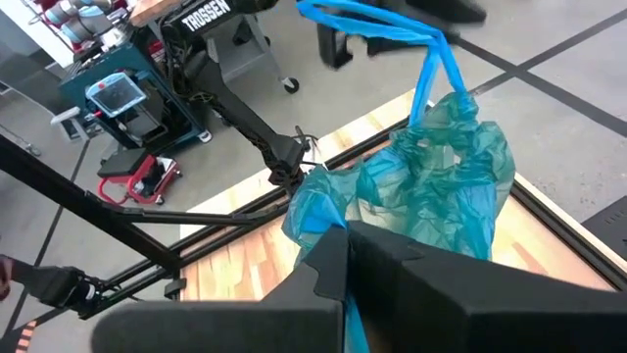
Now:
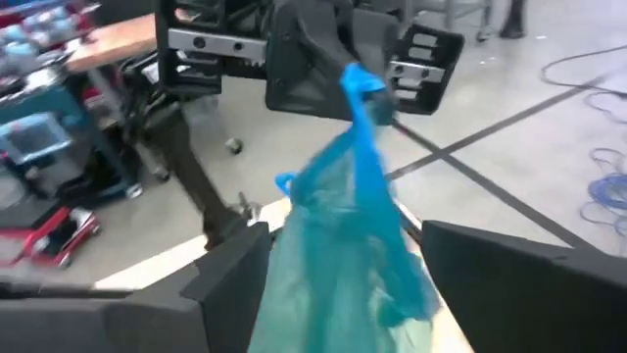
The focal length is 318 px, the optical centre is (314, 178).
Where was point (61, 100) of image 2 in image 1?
[131, 57]
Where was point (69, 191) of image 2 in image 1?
[151, 141]
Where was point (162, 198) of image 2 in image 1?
[229, 141]
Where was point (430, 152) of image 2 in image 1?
[503, 70]
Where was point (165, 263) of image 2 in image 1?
[237, 193]
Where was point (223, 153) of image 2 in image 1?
[282, 93]
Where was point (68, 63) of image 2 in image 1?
[131, 19]
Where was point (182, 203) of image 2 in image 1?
[246, 143]
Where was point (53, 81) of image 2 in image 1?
[122, 40]
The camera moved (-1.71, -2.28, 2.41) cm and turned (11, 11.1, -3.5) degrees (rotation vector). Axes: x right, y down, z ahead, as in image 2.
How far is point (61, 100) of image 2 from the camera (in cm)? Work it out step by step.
Match in image 1: (131, 57)
Lens distortion: small
With the camera's turn undone = (131, 57) rotated by (-11, -11.1, 3.5) degrees = (60, 98)
Shift in y = 98 - 100 = -2 px, too small to triangulate
Estimated depth ≈ 193.1 cm
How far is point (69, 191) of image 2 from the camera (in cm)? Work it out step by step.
Match in image 1: (151, 141)
Lens distortion: small
With the camera's turn undone = (151, 141) rotated by (-11, -11.1, 3.5) degrees = (66, 188)
Shift in x = 66 - 69 = -3 px, too small to triangulate
Estimated depth ≈ 230.4 cm
